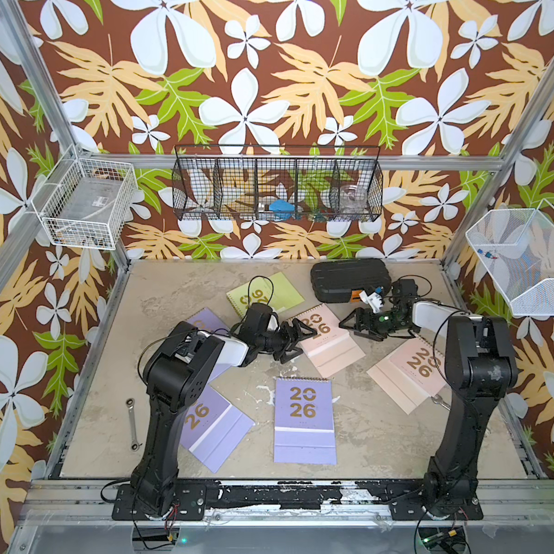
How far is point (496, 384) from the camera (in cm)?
56.2
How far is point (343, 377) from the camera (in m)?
0.95
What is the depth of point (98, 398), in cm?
91.2
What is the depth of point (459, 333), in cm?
58.1
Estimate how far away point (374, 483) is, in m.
0.79
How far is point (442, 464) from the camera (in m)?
0.66
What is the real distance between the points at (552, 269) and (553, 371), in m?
0.24
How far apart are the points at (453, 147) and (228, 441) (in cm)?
99.2
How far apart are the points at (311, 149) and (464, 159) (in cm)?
43.4
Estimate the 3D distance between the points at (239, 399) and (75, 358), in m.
0.49
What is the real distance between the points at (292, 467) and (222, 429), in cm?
19.3
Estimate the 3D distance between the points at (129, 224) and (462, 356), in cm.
104.6
